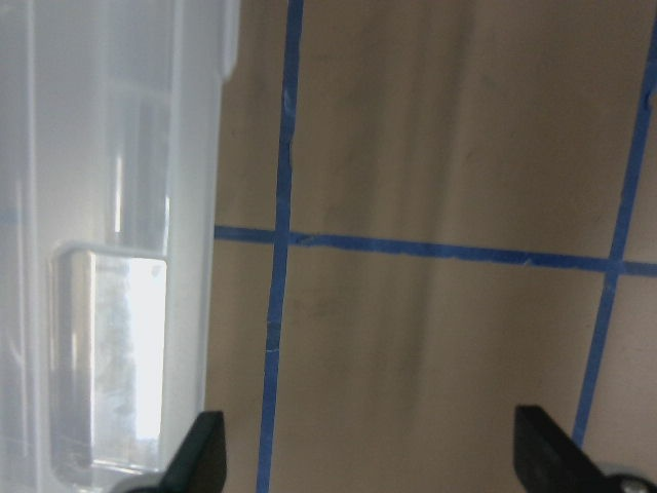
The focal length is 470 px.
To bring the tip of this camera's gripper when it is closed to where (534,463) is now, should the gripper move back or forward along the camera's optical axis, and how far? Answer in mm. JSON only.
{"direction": "back", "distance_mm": 29}

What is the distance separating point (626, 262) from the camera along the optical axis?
13.42 inches

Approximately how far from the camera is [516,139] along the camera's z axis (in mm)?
325

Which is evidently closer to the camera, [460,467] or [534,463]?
[534,463]

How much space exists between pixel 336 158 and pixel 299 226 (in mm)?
54

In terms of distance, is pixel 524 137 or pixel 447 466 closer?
pixel 524 137

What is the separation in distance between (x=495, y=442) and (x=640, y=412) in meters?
0.11

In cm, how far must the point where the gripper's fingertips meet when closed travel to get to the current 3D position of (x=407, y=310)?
19.3

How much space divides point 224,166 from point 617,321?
306mm

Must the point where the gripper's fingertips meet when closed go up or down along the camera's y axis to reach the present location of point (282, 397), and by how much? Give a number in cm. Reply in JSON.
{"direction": "down", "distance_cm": 5.7}

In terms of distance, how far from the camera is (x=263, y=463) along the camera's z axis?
37.0cm

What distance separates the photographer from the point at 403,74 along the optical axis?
0.32 metres

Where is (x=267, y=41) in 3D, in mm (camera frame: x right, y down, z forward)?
(-44, -133, 312)

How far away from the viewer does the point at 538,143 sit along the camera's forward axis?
1.067 ft

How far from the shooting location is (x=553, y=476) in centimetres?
11.9

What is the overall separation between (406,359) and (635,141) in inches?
8.75

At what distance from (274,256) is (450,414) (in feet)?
0.59

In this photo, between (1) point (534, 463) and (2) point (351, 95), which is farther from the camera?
(2) point (351, 95)

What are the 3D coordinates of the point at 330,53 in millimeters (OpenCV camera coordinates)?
(-3, -125, 314)

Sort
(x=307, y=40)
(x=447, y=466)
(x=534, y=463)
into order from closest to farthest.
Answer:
(x=534, y=463) < (x=307, y=40) < (x=447, y=466)

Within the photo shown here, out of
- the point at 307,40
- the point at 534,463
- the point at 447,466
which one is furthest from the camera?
the point at 447,466

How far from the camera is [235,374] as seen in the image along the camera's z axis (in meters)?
0.36

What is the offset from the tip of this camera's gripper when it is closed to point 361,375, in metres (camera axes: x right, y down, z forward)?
(0.010, 0.039, 0.197)

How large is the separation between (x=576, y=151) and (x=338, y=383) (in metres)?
0.24

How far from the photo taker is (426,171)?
329 millimetres

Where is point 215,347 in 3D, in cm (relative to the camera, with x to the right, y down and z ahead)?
(-8.9, 7.7, 35.2)

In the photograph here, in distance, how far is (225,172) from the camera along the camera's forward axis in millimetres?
328
